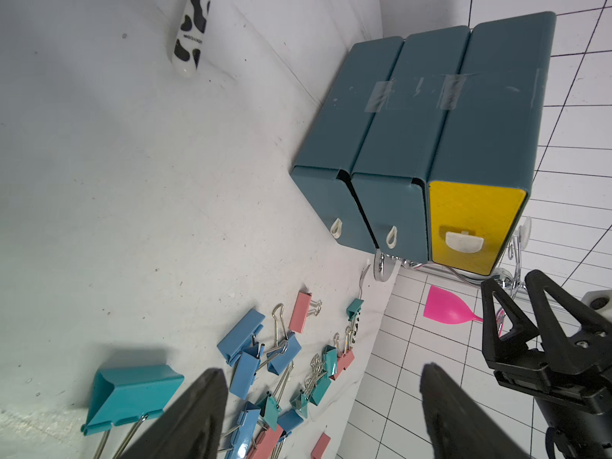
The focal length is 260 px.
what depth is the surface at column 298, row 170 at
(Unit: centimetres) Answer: 29.6 centimetres
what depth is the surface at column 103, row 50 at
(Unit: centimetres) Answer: 14.9 centimetres
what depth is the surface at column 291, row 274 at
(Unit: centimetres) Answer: 34.9 centimetres
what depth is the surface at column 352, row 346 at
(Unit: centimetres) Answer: 61.2 centimetres
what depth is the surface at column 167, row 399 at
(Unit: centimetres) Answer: 20.3 centimetres
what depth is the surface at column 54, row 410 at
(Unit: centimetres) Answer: 16.1 centimetres
